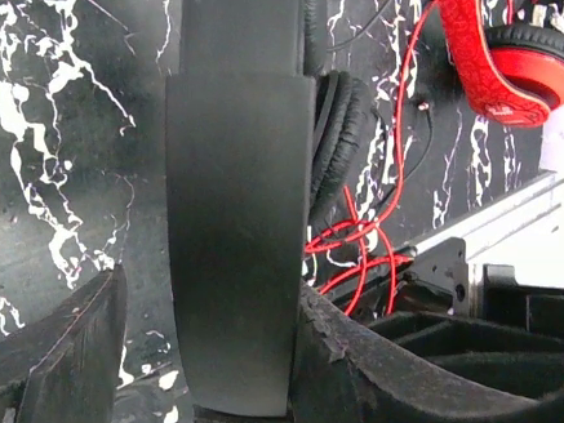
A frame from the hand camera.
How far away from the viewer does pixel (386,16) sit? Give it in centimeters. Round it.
42 cm
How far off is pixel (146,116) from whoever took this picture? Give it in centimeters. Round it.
30 cm
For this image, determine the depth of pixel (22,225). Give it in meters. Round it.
0.27 m
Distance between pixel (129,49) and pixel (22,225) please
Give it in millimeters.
108 mm
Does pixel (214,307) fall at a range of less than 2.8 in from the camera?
no
